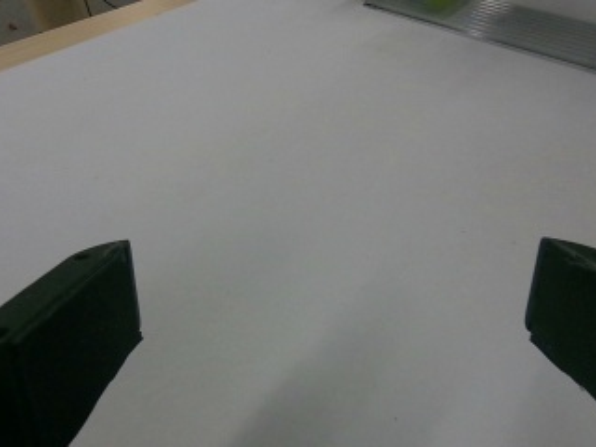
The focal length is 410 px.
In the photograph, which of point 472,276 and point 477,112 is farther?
point 477,112

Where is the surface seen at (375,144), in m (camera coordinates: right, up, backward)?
(0.048, 0.050, -0.253)

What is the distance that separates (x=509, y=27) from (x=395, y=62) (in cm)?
13.2

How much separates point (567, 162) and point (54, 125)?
0.321m

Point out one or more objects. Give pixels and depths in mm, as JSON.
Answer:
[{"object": "tray", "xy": [555, 32], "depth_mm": 359}]

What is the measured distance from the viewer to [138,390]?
15.0cm

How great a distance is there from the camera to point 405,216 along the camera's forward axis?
0.697 ft

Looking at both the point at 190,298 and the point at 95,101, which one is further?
the point at 95,101

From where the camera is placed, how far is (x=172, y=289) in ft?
0.589

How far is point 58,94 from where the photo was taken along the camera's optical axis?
282mm

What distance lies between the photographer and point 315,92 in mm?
291

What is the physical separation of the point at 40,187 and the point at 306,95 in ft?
0.581

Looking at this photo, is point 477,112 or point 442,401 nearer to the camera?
point 442,401

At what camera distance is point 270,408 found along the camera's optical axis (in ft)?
0.481

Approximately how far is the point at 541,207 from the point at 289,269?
14.4 cm

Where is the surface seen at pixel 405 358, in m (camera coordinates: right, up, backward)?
(0.043, -0.054, -0.161)

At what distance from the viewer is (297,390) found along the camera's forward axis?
0.152m

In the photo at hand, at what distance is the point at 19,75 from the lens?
0.972 feet
